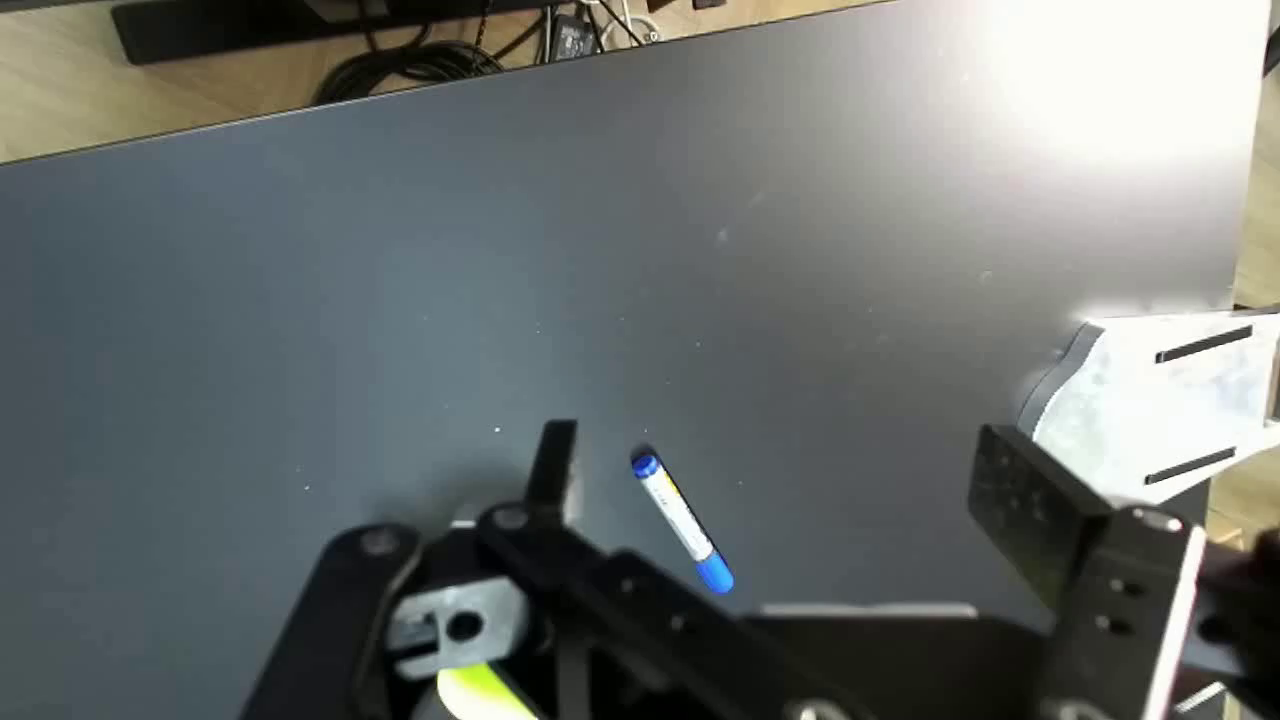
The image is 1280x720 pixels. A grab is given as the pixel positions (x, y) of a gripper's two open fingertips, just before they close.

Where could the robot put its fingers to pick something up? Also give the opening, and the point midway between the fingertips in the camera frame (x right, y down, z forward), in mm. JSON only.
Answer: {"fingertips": [[662, 537], [705, 509]], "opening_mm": 37, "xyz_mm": [29, 116, 533]}

